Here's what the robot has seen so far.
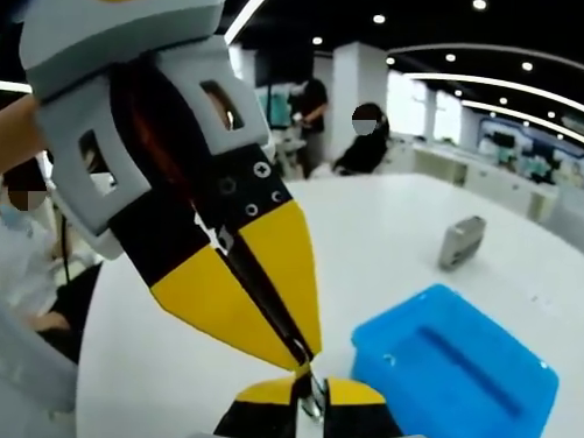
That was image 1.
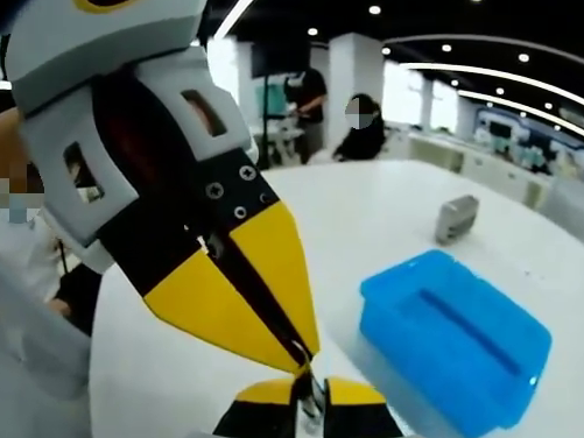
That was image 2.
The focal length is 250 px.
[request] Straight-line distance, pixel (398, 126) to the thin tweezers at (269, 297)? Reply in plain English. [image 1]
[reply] Estimated: 4.91m.
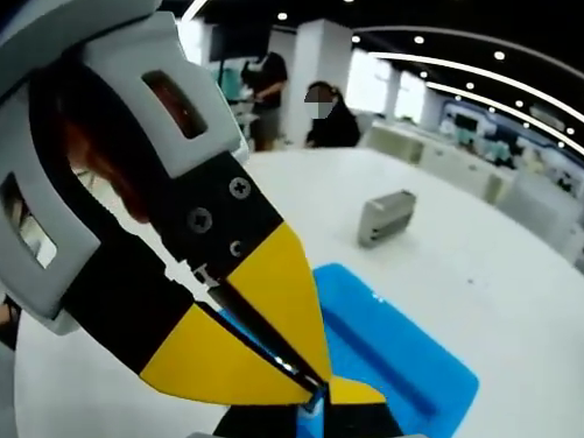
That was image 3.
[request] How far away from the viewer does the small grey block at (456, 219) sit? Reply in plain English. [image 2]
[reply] Roughly 0.33m from the viewpoint.
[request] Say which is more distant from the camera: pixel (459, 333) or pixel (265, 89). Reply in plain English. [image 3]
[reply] Farther: pixel (265, 89)
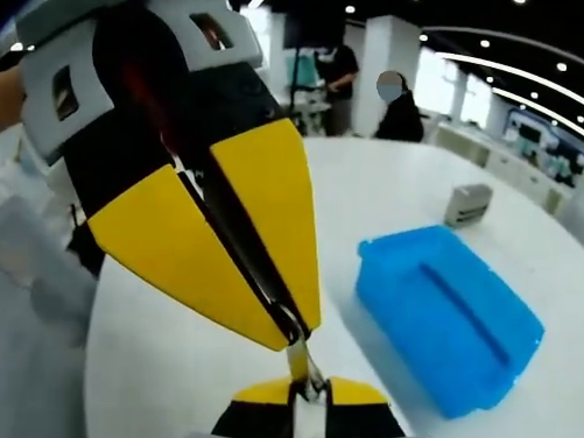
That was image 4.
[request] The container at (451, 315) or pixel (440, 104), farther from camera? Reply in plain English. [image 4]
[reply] The farther one is pixel (440, 104).
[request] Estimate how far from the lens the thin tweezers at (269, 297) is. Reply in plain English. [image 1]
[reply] The thin tweezers at (269, 297) sits about 0.07m away.
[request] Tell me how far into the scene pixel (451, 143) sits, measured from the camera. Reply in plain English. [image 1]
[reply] 4.03m.
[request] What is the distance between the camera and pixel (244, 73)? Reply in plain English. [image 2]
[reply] The depth is 3.37m.
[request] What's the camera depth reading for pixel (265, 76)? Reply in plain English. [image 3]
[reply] Estimated at 1.92m.
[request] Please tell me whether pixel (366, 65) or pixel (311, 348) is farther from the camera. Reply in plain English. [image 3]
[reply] That would be pixel (366, 65).
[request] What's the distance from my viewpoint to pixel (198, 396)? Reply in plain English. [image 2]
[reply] Roughly 0.15m.
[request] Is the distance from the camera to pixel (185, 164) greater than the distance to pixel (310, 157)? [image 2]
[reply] No
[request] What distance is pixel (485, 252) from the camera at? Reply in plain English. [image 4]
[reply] The camera is 0.30m from pixel (485, 252).
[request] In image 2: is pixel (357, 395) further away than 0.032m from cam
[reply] Yes
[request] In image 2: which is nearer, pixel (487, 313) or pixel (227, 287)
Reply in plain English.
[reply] Pixel (227, 287) sits closer.
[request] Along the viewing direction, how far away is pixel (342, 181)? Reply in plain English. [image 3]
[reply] About 0.61m.
